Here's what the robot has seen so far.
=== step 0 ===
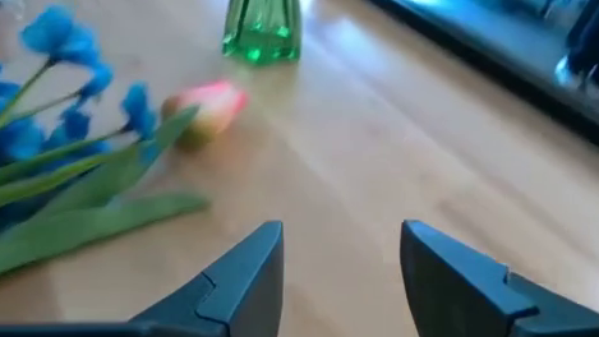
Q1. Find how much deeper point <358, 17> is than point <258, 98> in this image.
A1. Approx. 110 mm

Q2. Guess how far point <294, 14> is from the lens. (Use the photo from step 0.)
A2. Approx. 299 mm

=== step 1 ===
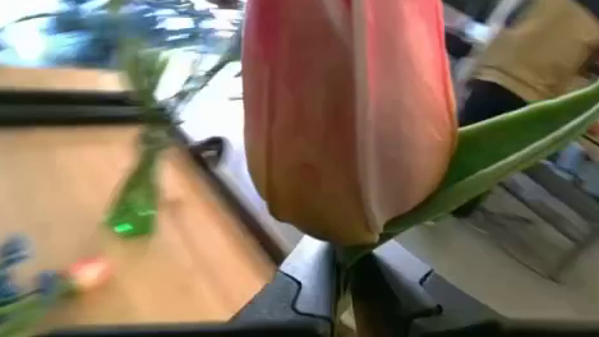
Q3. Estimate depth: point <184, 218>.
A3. Approx. 572 mm

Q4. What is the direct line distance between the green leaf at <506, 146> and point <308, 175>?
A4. Approx. 48 mm

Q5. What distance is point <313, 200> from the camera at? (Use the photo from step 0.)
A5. Approx. 218 mm

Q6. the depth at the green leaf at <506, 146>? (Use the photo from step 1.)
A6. Approx. 94 mm

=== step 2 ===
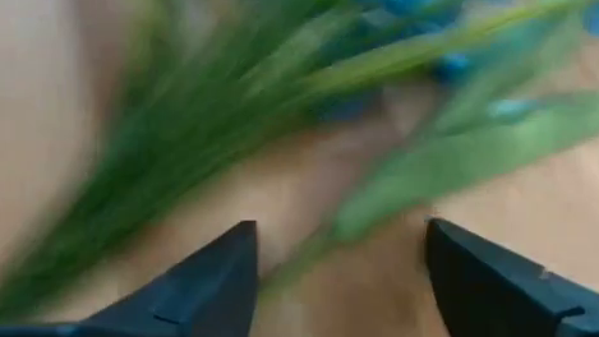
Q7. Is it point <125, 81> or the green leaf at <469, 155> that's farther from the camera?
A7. Point <125, 81>

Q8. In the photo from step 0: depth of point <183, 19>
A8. Approx. 343 mm

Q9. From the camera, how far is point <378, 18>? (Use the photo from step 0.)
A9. Approx. 389 mm

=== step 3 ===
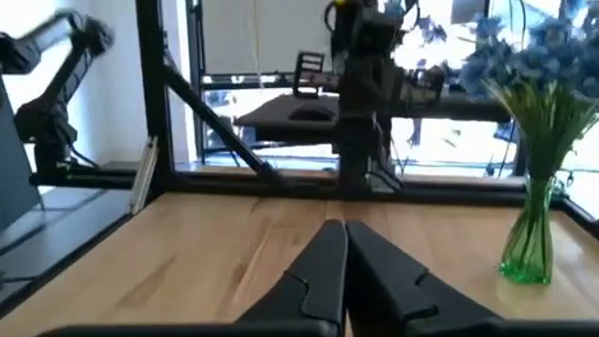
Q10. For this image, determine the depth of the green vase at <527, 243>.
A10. Approx. 499 mm

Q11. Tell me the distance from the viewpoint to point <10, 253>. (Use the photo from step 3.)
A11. Approx. 2271 mm

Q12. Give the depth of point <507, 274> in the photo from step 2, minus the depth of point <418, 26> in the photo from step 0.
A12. -303 mm

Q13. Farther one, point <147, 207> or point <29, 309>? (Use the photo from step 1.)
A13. Point <147, 207>

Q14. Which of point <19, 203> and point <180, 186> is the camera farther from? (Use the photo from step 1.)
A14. Point <180, 186>

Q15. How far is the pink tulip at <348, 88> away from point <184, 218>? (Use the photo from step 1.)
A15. Approx. 530 mm

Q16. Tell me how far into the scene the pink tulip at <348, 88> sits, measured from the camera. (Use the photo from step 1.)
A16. Approx. 76 mm

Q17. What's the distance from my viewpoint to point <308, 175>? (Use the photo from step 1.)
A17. Approx. 82 mm

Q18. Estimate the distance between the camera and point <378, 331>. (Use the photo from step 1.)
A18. Approx. 73 mm

